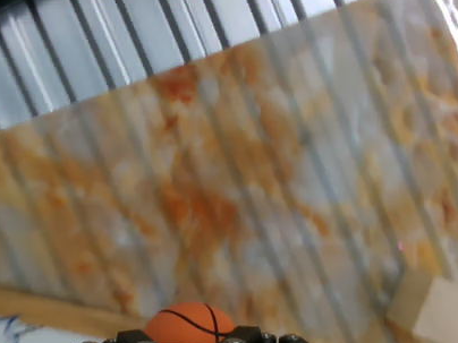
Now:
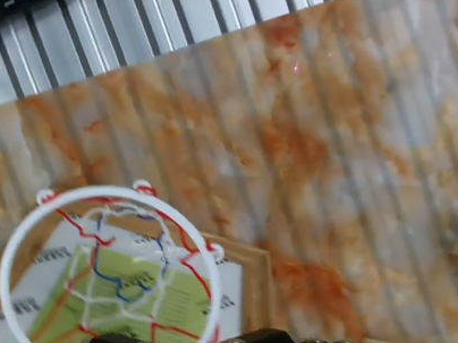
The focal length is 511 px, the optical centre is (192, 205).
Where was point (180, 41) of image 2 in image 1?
[61, 100]
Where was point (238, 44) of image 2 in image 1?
[128, 100]
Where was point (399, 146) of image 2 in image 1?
[318, 203]
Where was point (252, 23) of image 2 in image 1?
[142, 76]
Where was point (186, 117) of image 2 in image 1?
[74, 184]
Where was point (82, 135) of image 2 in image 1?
out of view
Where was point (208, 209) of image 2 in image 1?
[106, 286]
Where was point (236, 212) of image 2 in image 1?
[139, 286]
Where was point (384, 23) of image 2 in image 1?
[293, 66]
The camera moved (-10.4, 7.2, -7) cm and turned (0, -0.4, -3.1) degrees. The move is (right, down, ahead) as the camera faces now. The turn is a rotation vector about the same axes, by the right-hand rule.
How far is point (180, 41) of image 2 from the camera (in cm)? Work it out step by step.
Match in image 1: (61, 100)
Lens distortion: small
With the camera's turn undone = (61, 100) rotated by (0, 0.4, 3.1) degrees = (71, 93)
Parallax in x = 71 − 180 = -109 px
Pixels from centre = 71 − 192 = -121 px
Depth = (focal length × move right − pixels from centre × move ahead) ÷ parallax = (511 × (-10.4) − (-121) × (-7)) ÷ (-109) = (-5314.4 − 847) ÷ (-109) = -6161.4 ÷ (-109) = 56.5 cm
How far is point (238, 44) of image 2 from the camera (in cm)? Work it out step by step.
Match in image 1: (128, 100)
Lens distortion: small
With the camera's turn undone = (128, 100) rotated by (0, 0.4, 3.1) degrees = (137, 97)
Parallax in x = 137 − 238 = -101 px
Pixels from centre = 137 − 192 = -55 px
Depth = (focal length × move right − pixels from centre × move ahead) ÷ parallax = (511 × (-10.4) − (-55) × (-7)) ÷ (-101) = (-5314.4 − 385) ÷ (-101) = -5699.4 ÷ (-101) = 56.4 cm
